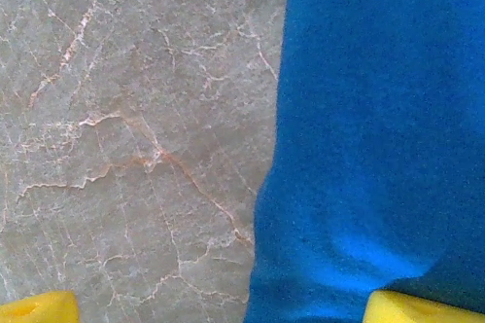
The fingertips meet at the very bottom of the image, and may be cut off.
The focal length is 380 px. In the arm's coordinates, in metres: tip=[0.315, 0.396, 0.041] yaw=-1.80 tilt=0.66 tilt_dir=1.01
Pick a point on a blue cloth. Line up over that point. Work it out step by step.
Blue cloth: at (396, 188)
Going straight down, the gripper lands at: (259, 278)
Gap right in the picture ~ 0.032 m
Gap up in the picture ~ 0.033 m
Picture right, in the arm's axes = (cos(yaw), sin(yaw)) = (cos(-1.80), sin(-1.80)) = (-0.227, -0.974)
Picture up, in the arm's axes = (-sin(yaw), cos(yaw)) = (0.974, -0.227)
Move = gap right * picture right + gap up * picture up = 0.032 * (-0.227, -0.974) + 0.033 * (0.974, -0.227) = (0.025, -0.039) m
New position = tip + move = (0.315, 0.396) + (0.025, -0.039) = (0.340, 0.357) m
Length of the move = sqrt(0.025**2 + (-0.039)**2) = 0.046 m
Lined up before moving (within 0.02 m)? 0.046 >= 0.02, so no
